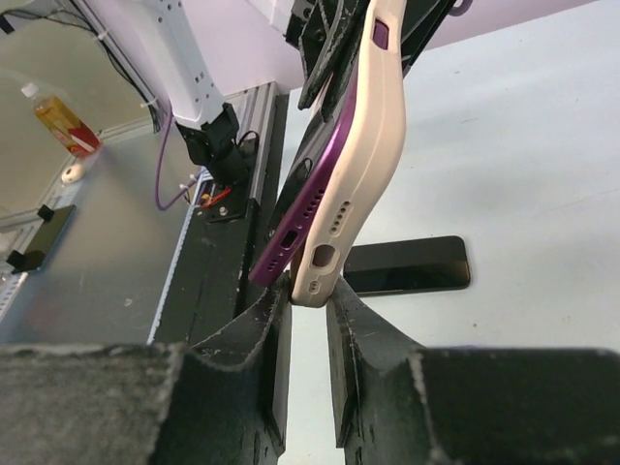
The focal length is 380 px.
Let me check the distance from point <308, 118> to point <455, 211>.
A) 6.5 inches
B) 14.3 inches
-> B
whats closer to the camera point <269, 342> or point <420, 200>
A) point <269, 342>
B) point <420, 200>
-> A
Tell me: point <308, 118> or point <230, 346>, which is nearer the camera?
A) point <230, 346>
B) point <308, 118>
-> A
